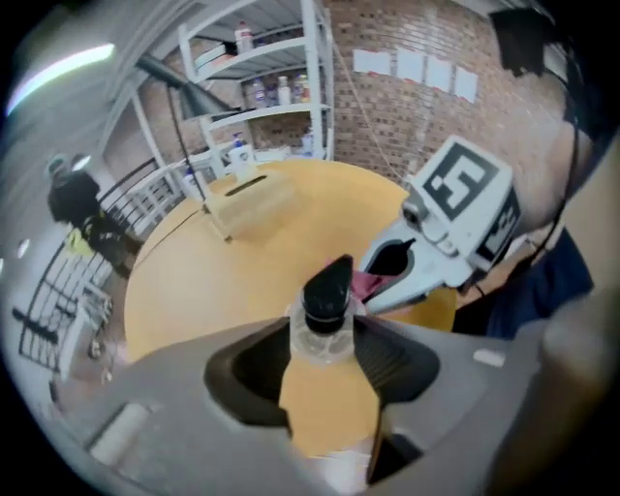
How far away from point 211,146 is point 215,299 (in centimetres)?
140.8

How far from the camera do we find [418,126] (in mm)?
974

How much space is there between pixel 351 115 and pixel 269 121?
2.828 feet

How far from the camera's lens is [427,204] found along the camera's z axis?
10.3 cm

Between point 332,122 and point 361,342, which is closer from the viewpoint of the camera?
point 361,342

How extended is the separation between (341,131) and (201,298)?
5.480 feet

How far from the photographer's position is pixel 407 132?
1052 millimetres

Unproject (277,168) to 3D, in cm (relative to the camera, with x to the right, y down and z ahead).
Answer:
(-19.5, -38.8, 65.9)

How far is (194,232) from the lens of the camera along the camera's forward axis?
35.5 centimetres

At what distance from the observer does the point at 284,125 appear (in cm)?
128.0

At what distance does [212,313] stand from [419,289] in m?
0.310

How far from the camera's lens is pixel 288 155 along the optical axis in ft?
3.851

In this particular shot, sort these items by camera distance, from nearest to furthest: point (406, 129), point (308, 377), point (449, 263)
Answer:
point (449, 263), point (308, 377), point (406, 129)

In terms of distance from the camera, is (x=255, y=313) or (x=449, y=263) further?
(x=255, y=313)

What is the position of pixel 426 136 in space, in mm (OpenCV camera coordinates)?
(1057, -1066, 1005)

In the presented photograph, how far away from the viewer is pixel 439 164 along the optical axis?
0.285 feet

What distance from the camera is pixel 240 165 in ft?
1.615

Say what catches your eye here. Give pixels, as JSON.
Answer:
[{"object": "soap dispenser", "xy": [325, 316]}]
